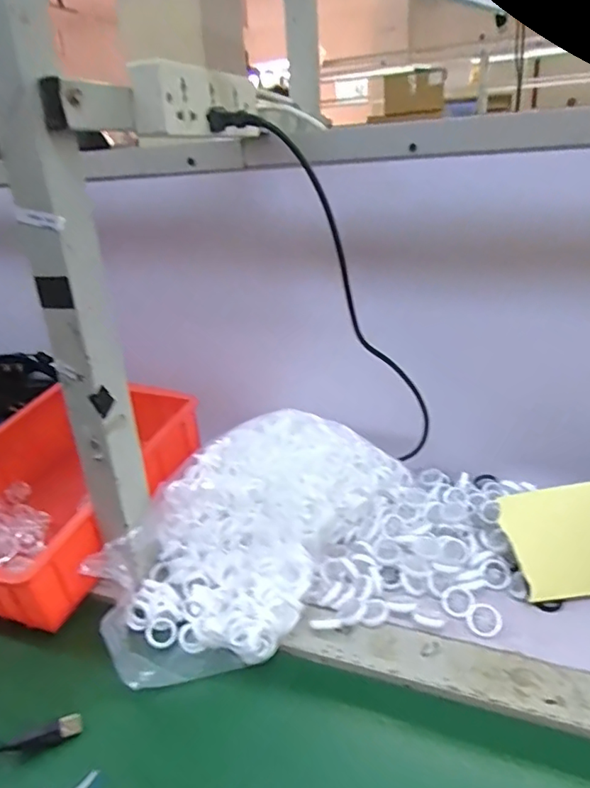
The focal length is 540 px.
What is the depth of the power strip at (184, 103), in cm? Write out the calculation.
Edge pixels: (132, 98), (256, 98)
Physical span ≈ 10.3 cm
Apparent span = 256 - 132 = 124 px
Distance = focal length · physical span / apparent span = 540 · 10.3 / 124 = 44.9 cm
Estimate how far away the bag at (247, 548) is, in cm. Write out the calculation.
Edge pixels: (120, 679), (365, 439)
Physical span ≈ 33.7 cm
Apparent span = √((365 - 120)² + (679 - 439)²) = 343 px
Distance = focal length · physical span / apparent span = 540 · 33.7 / 343 = 53.1 cm
